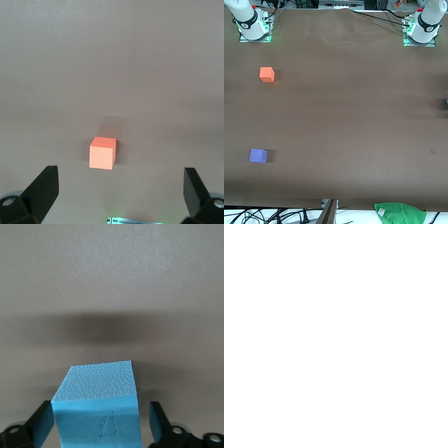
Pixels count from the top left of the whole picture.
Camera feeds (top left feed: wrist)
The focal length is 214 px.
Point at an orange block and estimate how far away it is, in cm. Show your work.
Position in the image: (102, 153)
Edge pixels: (101, 169), (103, 137)
Span in pixels = √((103 − 101)² + (169 − 137)²) = 32 px
Physical span ≈ 8.4 cm
Distance from the camera = focal length × physical span / span in pixels = 214 × 8.4 / 32 = 56.2 cm
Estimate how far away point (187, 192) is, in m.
0.138
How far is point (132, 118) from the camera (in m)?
0.584
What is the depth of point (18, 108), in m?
0.592
